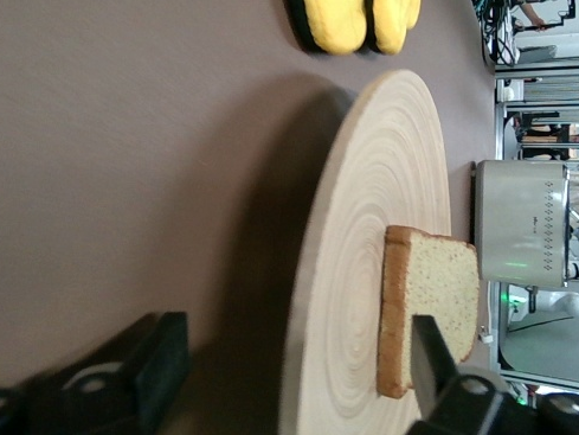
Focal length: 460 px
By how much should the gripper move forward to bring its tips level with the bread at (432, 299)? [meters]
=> 0.152
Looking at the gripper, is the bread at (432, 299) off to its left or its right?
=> right
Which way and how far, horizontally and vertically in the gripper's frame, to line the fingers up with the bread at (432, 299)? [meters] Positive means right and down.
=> 0.082, 0.052
